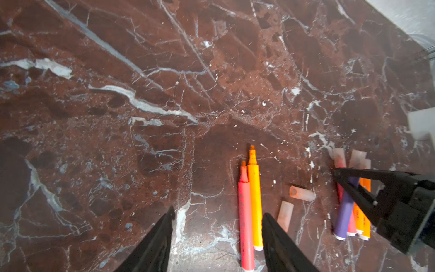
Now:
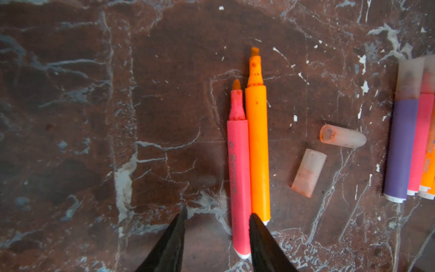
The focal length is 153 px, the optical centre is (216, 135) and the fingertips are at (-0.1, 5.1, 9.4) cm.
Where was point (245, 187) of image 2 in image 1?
[248, 224]
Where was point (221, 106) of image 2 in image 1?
[235, 173]
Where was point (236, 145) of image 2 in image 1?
[244, 196]
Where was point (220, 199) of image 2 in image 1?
[233, 232]
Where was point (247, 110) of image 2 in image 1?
[249, 177]
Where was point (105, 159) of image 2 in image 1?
[174, 202]
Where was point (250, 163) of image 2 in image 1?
[251, 208]
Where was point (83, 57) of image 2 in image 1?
[172, 148]
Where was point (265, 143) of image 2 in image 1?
[259, 196]
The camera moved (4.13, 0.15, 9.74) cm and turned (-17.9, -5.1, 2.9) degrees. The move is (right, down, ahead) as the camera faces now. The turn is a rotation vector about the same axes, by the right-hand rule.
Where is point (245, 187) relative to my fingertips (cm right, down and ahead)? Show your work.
In image 1: (248, 224)
Lens distortion: small, but non-square pixels can throw off triangulation
Depth by eye ≈ 10.9 cm
Right of the camera ≈ 2.0 cm
Down from the camera ≈ 3.5 cm
From the fingertips = (right, down, depth) - fingertips = (2.0, 3.5, 10.9) - (-0.1, 5.1, 9.4) = (2.1, -1.6, 1.5) cm
If I closed now, would that point be between the fingertips? no
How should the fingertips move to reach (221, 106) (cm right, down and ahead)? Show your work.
In image 1: (235, 173)
Lens distortion: small
Without the rotation = (235, 173) rotated by (17.9, 5.1, -2.9) degrees = (249, 123)
Disparity in x = 249 - 221 = 28 px
Pixels from centre = 249 - 216 = 33 px
Depth = (focal length · move right - pixels from centre · move ahead) / disparity = (153 · 4.13 - 33 · 9.74) / 28 = (631.89 - 321.42) / 28 = 310.47 / 28 = 11.1 cm
Right of the camera = (x - centre x) · depth / focal length = (221 - 216) · 11.1 / 153 = 0.4 cm
Down from the camera = (y - centre y) · depth / focal length = (106 - 135) · 11.1 / 153 = -2.1 cm
From the fingertips = (right, down, depth) - fingertips = (0.4, -2.1, 11.1) - (-0.1, 5.1, 9.4) = (0.5, -7.2, 1.7) cm
If I closed now, would that point be between the fingertips? no
